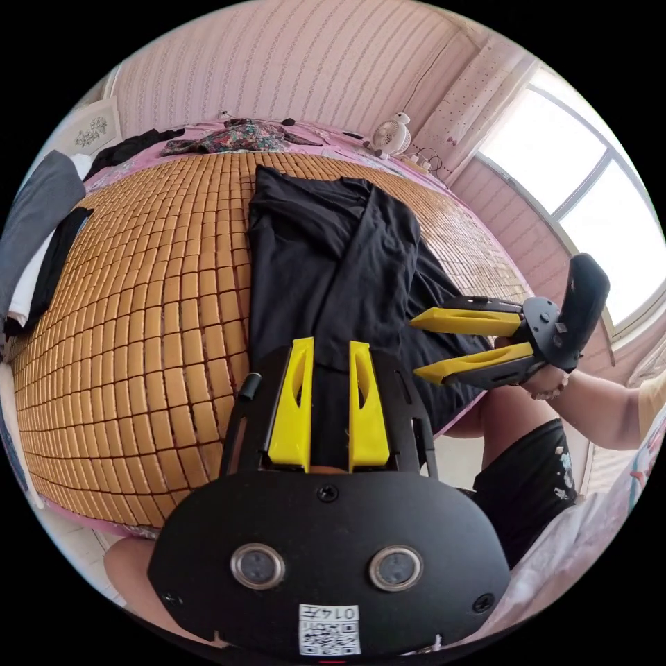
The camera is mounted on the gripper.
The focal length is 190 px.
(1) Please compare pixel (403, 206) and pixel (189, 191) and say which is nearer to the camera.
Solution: pixel (189, 191)
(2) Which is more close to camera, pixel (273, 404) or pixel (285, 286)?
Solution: pixel (273, 404)
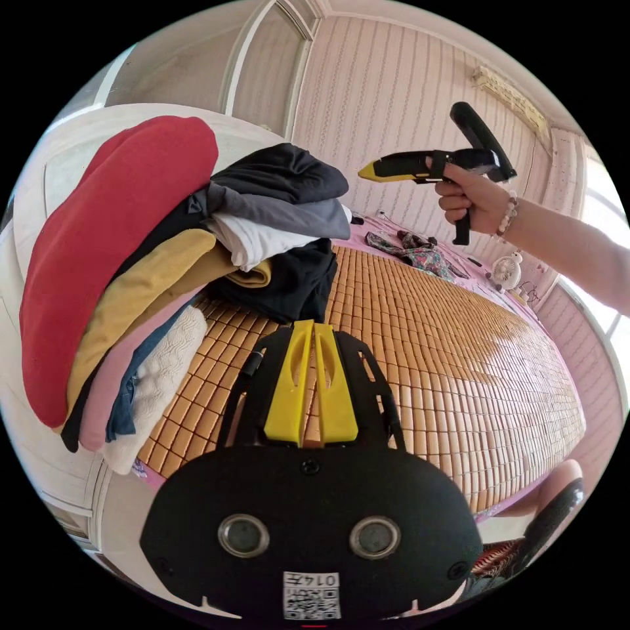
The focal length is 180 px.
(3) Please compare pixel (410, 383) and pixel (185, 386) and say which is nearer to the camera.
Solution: pixel (185, 386)
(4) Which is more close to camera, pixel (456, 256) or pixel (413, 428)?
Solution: pixel (413, 428)
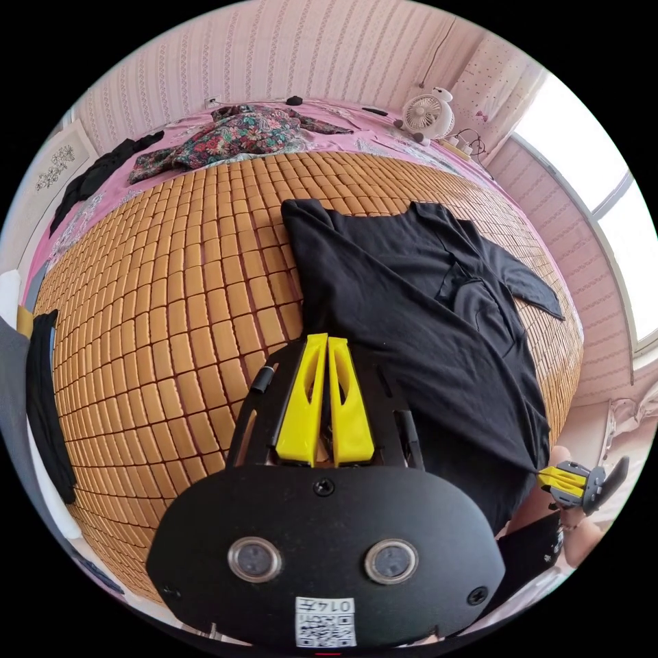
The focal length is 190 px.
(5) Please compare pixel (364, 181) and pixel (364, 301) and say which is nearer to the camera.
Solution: pixel (364, 301)
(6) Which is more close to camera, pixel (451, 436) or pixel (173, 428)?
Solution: pixel (173, 428)
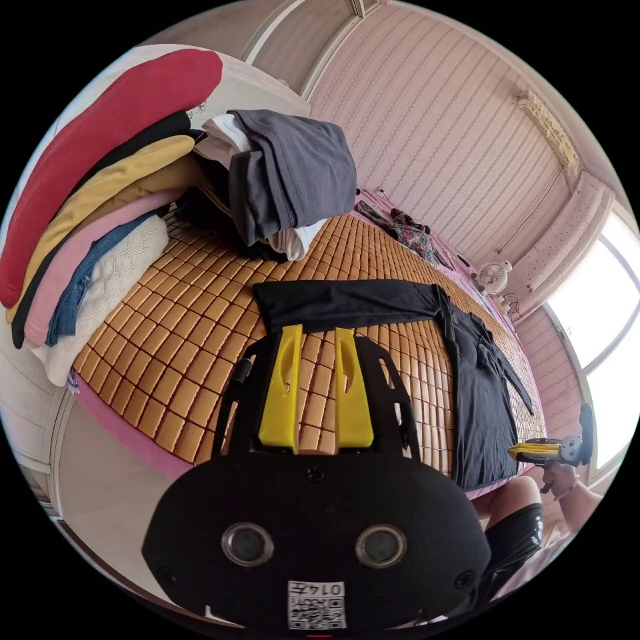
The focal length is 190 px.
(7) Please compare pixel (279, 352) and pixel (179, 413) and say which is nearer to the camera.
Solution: pixel (279, 352)
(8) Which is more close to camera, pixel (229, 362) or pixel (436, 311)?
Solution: pixel (229, 362)
